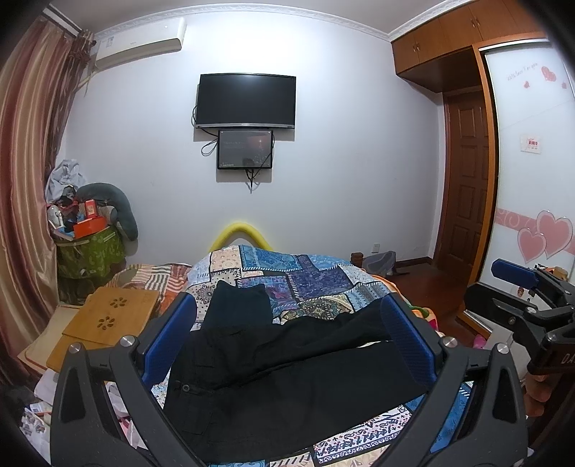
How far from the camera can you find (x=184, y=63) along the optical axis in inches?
47.40

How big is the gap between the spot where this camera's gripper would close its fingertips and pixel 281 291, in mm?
689

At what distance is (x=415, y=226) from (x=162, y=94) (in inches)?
104.70

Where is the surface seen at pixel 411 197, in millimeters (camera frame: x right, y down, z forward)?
(1253, -351, 1980)

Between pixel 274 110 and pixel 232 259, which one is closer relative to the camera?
pixel 232 259

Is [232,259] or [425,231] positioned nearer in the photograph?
[232,259]

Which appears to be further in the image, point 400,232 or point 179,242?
point 400,232

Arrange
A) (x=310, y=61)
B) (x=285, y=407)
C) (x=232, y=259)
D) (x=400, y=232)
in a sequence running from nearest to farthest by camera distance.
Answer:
(x=285, y=407) → (x=232, y=259) → (x=310, y=61) → (x=400, y=232)

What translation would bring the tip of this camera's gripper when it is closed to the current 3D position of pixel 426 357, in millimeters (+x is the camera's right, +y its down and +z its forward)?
(54, 14, -68)

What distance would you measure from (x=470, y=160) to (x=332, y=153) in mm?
1449

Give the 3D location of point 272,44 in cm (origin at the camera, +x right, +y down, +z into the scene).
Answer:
(-12.5, -150.9, 130.5)

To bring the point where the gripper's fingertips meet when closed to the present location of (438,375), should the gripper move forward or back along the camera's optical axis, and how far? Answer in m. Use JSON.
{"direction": "back", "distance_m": 0.080}

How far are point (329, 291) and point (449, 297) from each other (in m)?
1.550

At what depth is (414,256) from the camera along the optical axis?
221.8 centimetres

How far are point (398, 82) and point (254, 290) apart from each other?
2.243 metres

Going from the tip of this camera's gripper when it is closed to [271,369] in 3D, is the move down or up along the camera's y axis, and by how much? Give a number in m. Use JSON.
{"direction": "down", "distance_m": 0.236}

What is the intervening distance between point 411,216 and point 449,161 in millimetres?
791

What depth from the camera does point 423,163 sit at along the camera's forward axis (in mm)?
1917

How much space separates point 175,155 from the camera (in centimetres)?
140.4

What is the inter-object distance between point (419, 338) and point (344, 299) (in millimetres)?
645

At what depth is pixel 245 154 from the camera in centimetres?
146.6

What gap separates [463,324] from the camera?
3.755ft

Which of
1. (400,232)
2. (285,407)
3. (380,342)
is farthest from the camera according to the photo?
(400,232)

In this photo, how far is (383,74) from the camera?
5.120 feet

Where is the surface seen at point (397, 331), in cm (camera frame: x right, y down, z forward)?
(5.1, 4.6, 8.6)

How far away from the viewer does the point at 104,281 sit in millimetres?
1088

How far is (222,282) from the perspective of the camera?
2.489ft
